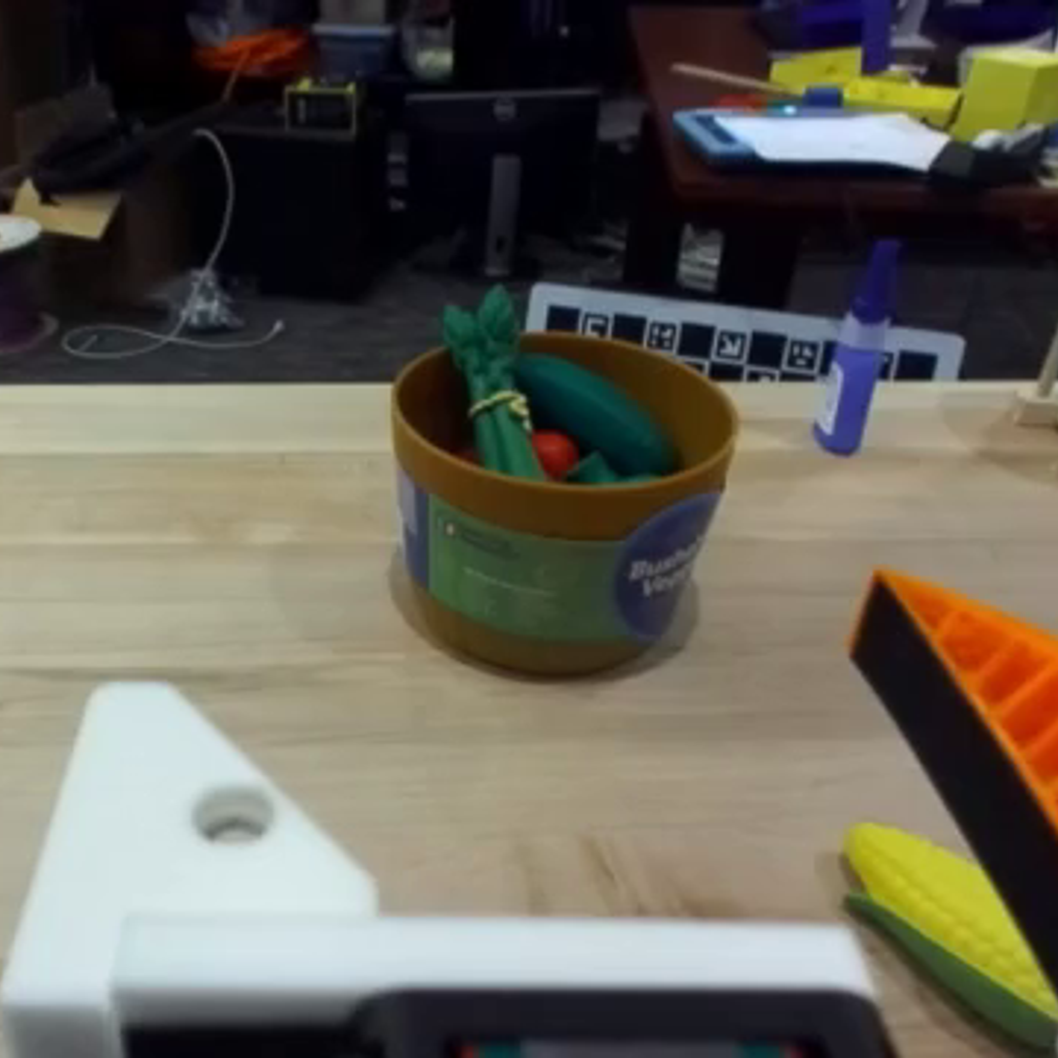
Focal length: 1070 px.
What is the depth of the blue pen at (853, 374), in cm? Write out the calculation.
True size ≈ 11.6 cm
Edges: (833, 450), (889, 240)
Size in the image = sqrt((889 - 833)^2 + (450 - 240)^2) = 217 px
Distance from the camera = focal length * true size / size in the image = 1070 * 11.6 / 217 = 57.2 cm
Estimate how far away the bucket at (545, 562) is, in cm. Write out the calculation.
True size ≈ 12.3 cm
Edges: (401, 505), (715, 505)
Size in the image = 715 - 401 = 314 px
Distance from the camera = focal length * true size / size in the image = 1070 * 12.3 / 314 = 41.9 cm
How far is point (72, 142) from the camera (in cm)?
309.1
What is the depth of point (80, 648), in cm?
46.6
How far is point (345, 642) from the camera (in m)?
0.466
